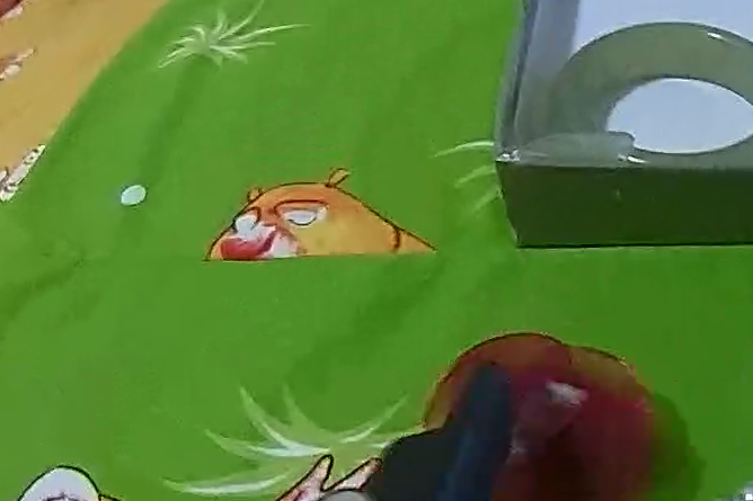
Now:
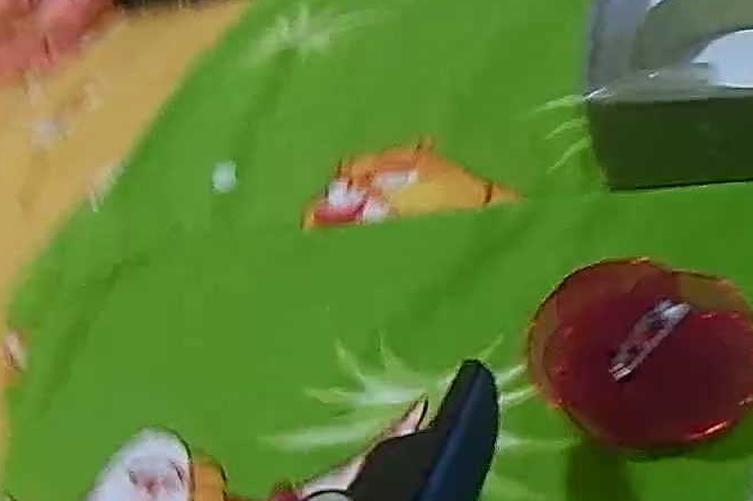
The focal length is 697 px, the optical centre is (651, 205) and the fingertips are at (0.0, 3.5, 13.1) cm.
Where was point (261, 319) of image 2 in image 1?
[167, 357]
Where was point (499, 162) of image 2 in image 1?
[410, 206]
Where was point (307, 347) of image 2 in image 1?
[211, 391]
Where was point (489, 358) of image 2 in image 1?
[395, 416]
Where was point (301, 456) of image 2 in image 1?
out of view
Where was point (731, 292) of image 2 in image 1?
[628, 374]
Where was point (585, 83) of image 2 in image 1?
[501, 131]
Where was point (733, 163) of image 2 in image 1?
[644, 229]
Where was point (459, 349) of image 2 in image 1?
[363, 409]
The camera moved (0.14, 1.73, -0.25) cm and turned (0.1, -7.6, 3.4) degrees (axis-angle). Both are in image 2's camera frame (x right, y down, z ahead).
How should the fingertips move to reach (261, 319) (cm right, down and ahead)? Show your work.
Same point in image 1: (167, 357)
Lens distortion: too large to triangulate
Depth ~ 17.7 cm
Right of the camera ~ -11.3 cm
Down from the camera ~ 3.3 cm
Offset = (right, down, depth) - fingertips = (-11.3, 3.3, 17.7) - (0.0, 3.5, 13.1) = (-11.3, -0.2, 4.6) cm
If I closed now, would that point be between the fingertips? no
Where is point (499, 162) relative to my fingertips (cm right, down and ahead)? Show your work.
Same point in image 1: (410, 206)
Lens distortion: small
Corrected for the turn = (410, 206) rotated by (-0.1, 7.6, -3.4) degrees = (510, 218)
Shift in y = 218 - 162 = 56 px
Pixels from centre = 218 - 205 = 13 px
Depth = (focal length * move down - pixels from centre * move ahead) / shift = (697 * 1.73 - 13 * (-0.25)) / 56 = (1205.81 - (-3.25)) / 56 = 1209.06 / 56 = 21.6 cm
Right of the camera = (x - centre x) * depth / focal length = (499 - 651) * 21.6 / 697 = -4.7 cm
Down from the camera = (y - centre y) * depth / focal length = (162 - 205) * 21.6 / 697 = -1.3 cm
Offset = (right, down, depth) - fingertips = (-4.7, -1.3, 21.6) - (0.0, 3.5, 13.1) = (-4.7, -4.8, 8.5) cm
If I closed now, would that point be between the fingertips? no
